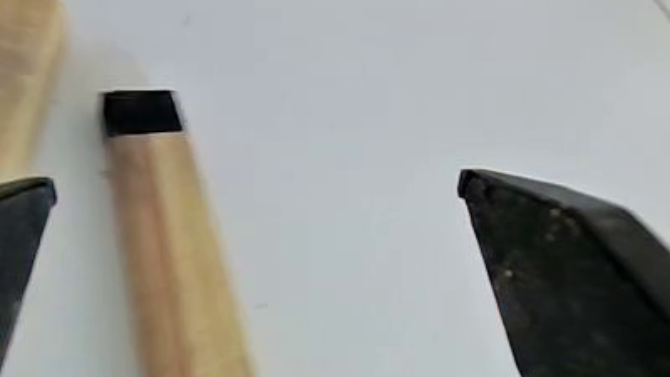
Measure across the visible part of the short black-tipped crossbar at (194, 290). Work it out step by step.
Actual size ≈ 2.7 cm
Edges: (133, 303), (230, 283)
Size in the image = √((230 − 133)² + (303 − 283)²) = 99 px
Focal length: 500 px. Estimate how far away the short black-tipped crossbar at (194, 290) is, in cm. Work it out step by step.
Distance = focal length × actual size ÷ size in the image = 500 × 2.7 ÷ 99 = 13.6 cm
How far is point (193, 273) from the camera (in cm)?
14.2
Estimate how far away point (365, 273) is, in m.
0.177
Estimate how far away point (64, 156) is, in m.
0.170
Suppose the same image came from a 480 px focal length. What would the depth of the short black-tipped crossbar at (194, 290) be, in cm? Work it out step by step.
Distance = focal length × actual size ÷ size in the image = 480 × 2.7 ÷ 99 = 13.1 cm
